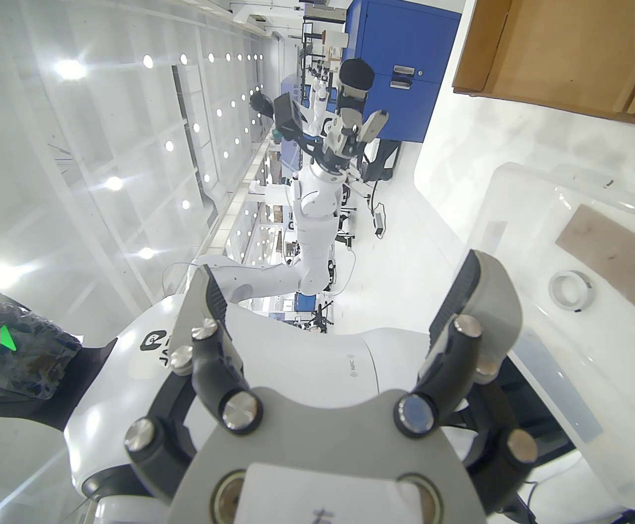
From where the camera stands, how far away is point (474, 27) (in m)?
0.38

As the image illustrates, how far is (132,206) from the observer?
3.20m

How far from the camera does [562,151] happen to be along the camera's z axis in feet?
0.98

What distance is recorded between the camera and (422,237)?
74.19 inches

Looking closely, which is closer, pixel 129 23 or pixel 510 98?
pixel 510 98

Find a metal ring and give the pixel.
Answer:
[570, 289]

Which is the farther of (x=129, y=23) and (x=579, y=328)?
(x=129, y=23)

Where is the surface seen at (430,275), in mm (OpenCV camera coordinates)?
(738, 239, 1726)

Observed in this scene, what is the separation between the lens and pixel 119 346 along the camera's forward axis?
1.193 ft

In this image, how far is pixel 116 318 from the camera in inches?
120.08

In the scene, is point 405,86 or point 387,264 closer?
point 405,86

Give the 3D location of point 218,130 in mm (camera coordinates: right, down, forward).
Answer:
(-2615, -2536, 4875)

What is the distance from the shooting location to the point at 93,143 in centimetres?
265.5

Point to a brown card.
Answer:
(600,241)

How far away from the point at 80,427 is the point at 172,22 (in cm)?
566.5

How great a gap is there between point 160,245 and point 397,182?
3.88m

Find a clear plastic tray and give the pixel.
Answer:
[516, 194]

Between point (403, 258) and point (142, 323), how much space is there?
2.02 meters

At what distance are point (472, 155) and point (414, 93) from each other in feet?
3.06

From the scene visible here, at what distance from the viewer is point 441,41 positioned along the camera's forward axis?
1.06 meters
